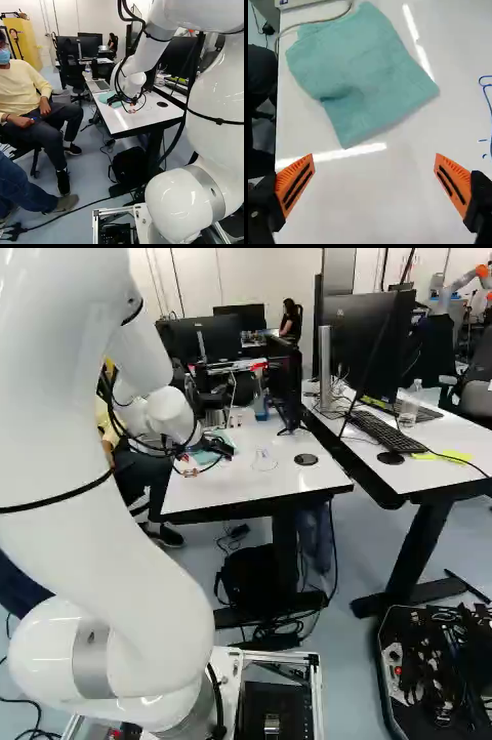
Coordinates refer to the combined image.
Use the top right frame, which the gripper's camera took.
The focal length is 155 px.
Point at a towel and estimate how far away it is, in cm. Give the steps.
Pixel: (363, 68)
Edge pixels: (315, 99), (400, 39)
Apparent size = sqrt((400 - 315)^2 + (99 - 39)^2) = 104 px
Real size ≈ 17.3 cm
Depth = focal length * real size / apparent size = 155 * 17.3 / 104 = 25.8 cm
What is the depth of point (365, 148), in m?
0.223
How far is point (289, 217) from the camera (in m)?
0.200
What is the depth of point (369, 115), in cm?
21.6
